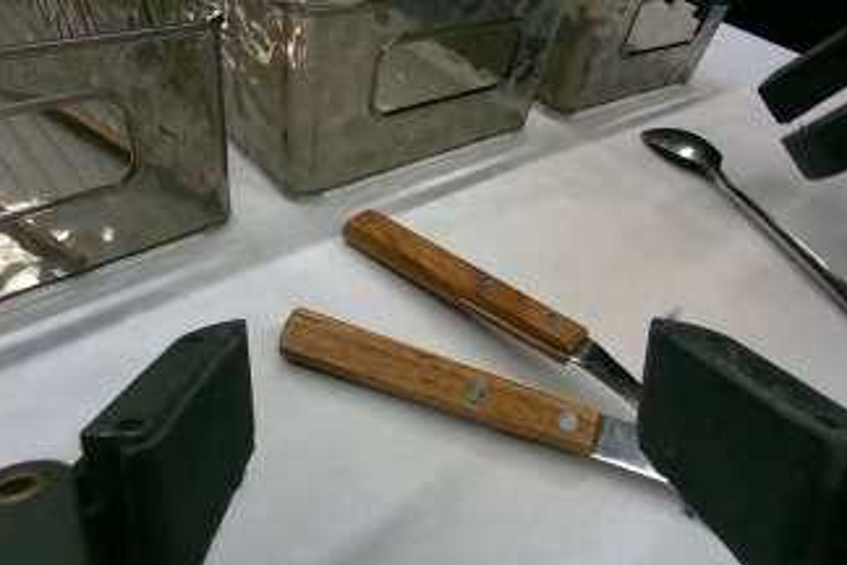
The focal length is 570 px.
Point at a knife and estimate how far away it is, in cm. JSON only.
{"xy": [328, 346], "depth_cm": 17.2}
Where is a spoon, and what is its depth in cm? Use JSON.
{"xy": [678, 145], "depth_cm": 31.2}
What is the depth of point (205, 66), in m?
0.17
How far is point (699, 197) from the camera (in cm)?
28.9
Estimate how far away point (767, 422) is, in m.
0.07
